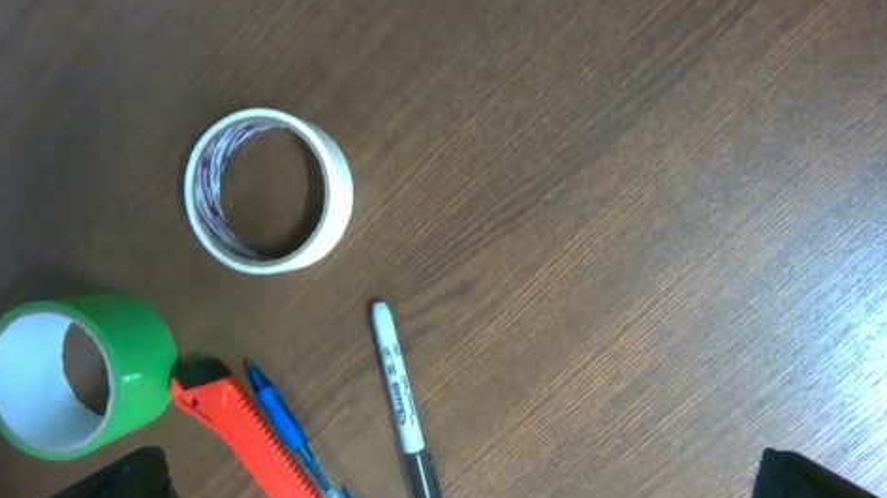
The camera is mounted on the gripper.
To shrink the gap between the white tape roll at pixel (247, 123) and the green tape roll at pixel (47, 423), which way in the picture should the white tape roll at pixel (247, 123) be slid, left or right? Left.
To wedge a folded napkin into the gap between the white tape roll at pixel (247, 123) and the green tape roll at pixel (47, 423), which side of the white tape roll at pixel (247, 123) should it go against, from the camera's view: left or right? Left.
